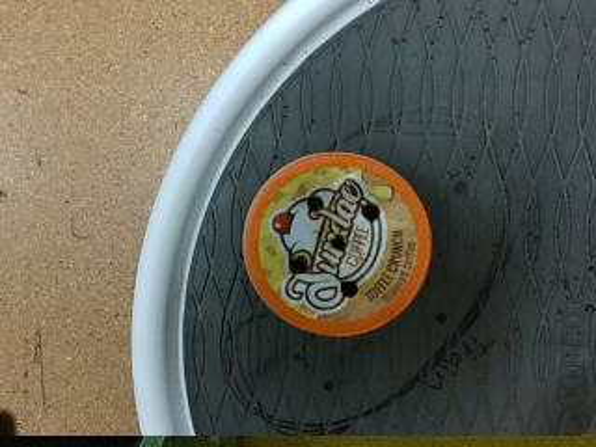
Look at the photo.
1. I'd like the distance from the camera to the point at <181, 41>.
Roughly 37.2 centimeters.
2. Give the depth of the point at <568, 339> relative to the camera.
Roughly 19.7 centimeters.
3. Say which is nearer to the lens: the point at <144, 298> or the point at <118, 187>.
The point at <144, 298>.
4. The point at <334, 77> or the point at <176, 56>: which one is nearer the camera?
The point at <334, 77>.
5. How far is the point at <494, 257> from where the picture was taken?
Roughly 19.6 centimeters.
